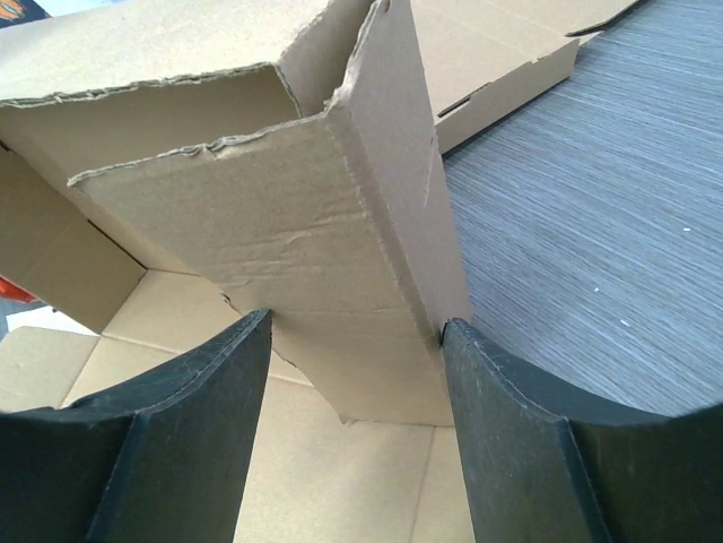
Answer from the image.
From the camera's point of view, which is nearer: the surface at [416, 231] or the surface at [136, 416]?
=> Should be the surface at [136, 416].
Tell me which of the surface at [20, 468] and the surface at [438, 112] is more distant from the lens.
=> The surface at [438, 112], it's more distant.
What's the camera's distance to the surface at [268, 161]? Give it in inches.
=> Depth: 3.4 inches.
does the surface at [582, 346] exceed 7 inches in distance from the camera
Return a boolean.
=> true
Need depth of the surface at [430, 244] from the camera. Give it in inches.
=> I'd say 5.5 inches.
